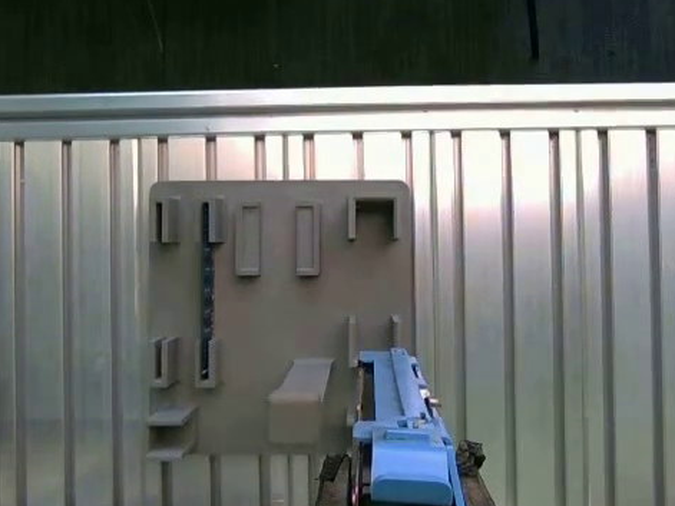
which is nearer, the surface at (589, 78) or the surface at (671, 241)
The surface at (671, 241)

Seen from the camera, which is farther off, the surface at (58, 7) or the surface at (674, 270)?
The surface at (58, 7)

So how far away from us is the surface at (449, 184) in this picture (centimeters)?
~44.9 cm

The surface at (558, 268) — depth (centimeters)?
~44.5 cm

How far back from the lens is the surface at (318, 271) (centimeters)?
~43.5 cm

Say how far the surface at (318, 271) is from the surface at (589, 78). Use centimeters.
~100.5 cm

How far apart are the surface at (449, 184) and the surface at (58, 7) in real space, point to point (centimeters)?
~119.1 cm

